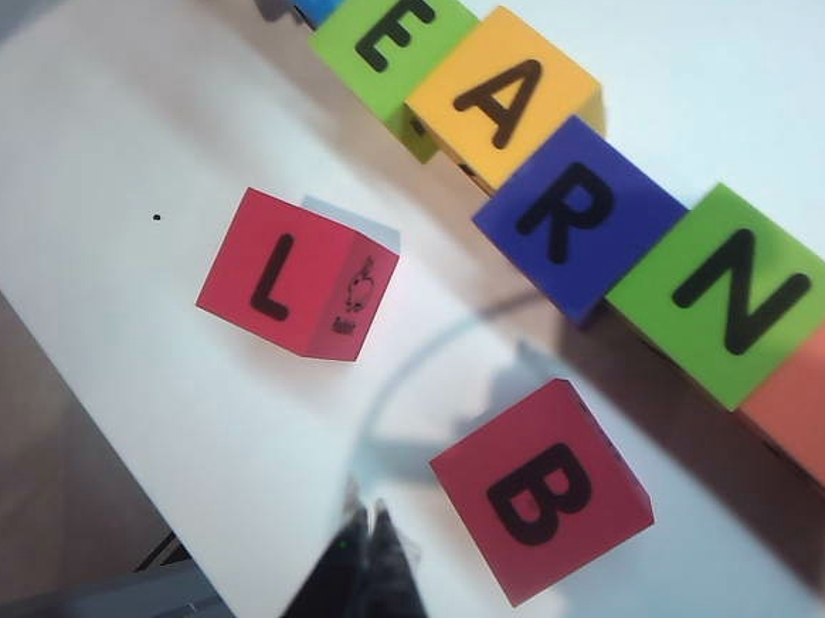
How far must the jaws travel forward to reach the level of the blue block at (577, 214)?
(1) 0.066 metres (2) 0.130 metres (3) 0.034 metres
(2)
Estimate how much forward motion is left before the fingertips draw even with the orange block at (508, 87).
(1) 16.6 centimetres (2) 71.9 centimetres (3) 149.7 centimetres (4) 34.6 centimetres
(1)
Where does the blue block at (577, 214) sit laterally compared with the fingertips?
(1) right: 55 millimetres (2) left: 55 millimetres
(1)
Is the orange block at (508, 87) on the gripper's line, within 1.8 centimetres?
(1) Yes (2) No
(2)
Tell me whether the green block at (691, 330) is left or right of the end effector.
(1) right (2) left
(1)
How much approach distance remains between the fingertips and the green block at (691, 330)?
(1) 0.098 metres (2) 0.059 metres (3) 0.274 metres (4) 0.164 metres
(1)
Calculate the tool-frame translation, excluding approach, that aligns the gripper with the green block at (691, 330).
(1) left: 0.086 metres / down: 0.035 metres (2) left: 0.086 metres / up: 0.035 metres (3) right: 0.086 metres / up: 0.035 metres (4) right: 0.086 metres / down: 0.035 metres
(4)
